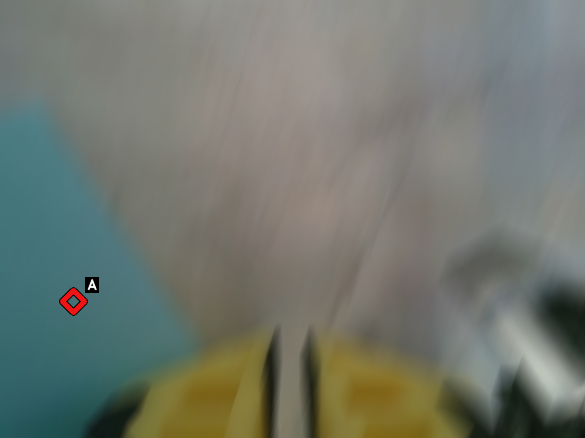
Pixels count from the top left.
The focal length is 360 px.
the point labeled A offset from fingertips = left by 4.3 centimetres / up by 2.7 centimetres / back by 1.2 centimetres
